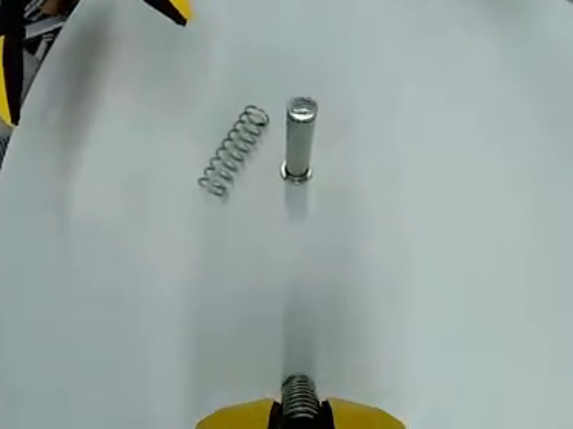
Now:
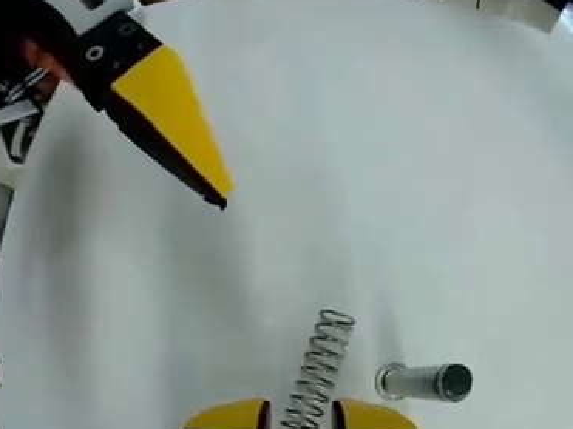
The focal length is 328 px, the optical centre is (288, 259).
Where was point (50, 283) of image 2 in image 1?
[60, 111]
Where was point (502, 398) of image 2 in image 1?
[407, 211]
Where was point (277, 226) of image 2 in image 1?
[229, 65]
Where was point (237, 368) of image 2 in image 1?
[178, 149]
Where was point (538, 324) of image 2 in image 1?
[452, 163]
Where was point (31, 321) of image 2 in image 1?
[39, 139]
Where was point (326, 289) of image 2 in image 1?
[255, 102]
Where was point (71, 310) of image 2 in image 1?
[72, 125]
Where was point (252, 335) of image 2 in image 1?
[194, 128]
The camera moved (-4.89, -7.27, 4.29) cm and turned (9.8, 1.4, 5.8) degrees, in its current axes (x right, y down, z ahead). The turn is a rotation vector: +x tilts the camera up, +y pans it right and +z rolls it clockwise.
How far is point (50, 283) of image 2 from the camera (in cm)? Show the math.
Match in image 1: (60, 111)
Lens distortion: too large to triangulate
Depth by eye ~ 14.6 cm
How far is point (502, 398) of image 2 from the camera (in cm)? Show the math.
Match in image 1: (407, 211)
Lens distortion: too large to triangulate
Depth by eye ~ 12.7 cm
